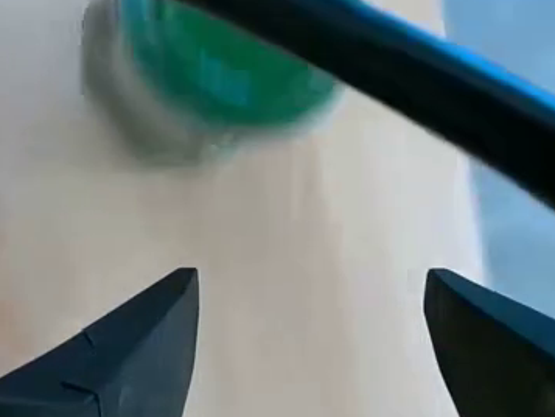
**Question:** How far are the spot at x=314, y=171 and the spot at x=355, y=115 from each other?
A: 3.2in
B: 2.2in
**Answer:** B

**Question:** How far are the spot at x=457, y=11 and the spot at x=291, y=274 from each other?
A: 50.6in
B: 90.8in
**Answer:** A

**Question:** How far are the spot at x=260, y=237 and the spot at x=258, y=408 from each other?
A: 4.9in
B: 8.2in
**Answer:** A

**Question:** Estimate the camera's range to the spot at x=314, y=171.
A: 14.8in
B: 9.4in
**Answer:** A

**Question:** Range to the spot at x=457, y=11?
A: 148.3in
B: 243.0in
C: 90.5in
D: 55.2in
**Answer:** D

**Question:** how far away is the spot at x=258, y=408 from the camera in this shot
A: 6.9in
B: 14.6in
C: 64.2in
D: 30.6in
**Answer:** B

